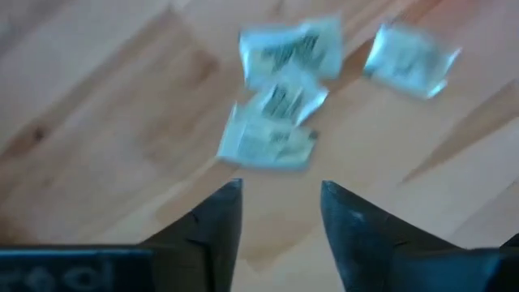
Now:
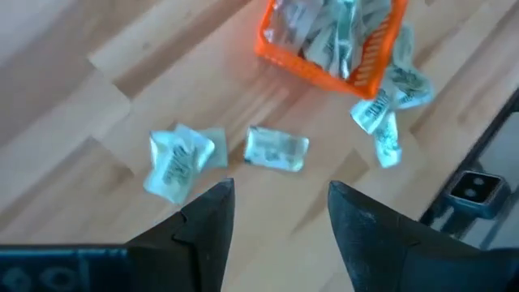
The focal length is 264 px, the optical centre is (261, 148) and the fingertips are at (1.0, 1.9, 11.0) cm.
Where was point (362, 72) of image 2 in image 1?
out of view
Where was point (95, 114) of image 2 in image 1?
out of view
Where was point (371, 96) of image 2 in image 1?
out of view
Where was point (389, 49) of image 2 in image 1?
out of view
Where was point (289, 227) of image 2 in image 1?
[403, 174]
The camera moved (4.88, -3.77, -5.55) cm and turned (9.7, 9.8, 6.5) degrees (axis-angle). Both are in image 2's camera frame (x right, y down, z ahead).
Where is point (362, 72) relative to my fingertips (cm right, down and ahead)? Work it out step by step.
In image 1: out of view, so can't triangulate
Depth by eye: about 24.0 cm
Right of the camera = (x - centre x) * depth / focal length = (362 - 261) * 24.0 / 264 = 9.2 cm
Down from the camera = (y - centre y) * depth / focal length = (72 - 148) * 24.0 / 264 = -6.9 cm
From the fingertips = (right, down, depth) - fingertips = (9.2, -6.9, 24.0) - (1.0, 1.9, 11.0) = (8.2, -8.8, 13.0) cm
Is that point where the fingertips would close? no
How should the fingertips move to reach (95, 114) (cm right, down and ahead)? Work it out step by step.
In image 1: out of view, so can't triangulate
Depth by eye: about 20.5 cm
Right of the camera: about -13.1 cm
Down from the camera: about -2.6 cm
From the fingertips = (right, down, depth) - fingertips = (-13.1, -2.6, 20.5) - (1.0, 1.9, 11.0) = (-14.1, -4.5, 9.5) cm
Is that point where the fingertips would close? no
